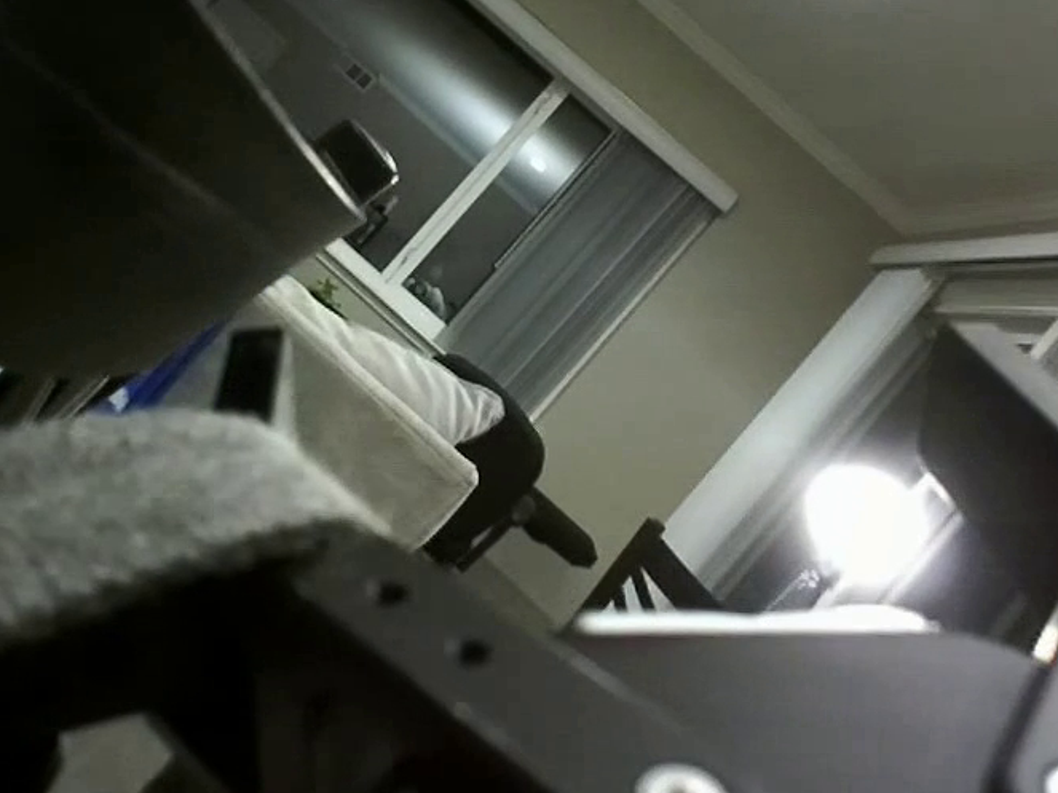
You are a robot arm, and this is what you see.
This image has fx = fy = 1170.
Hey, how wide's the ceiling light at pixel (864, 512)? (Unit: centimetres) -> 14.3 centimetres.
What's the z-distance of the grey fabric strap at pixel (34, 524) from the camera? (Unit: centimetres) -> 10.1 centimetres.
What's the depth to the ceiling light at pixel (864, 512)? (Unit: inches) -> 60.0 inches.
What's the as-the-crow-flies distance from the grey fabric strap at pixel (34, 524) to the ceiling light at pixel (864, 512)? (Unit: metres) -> 1.588 metres.
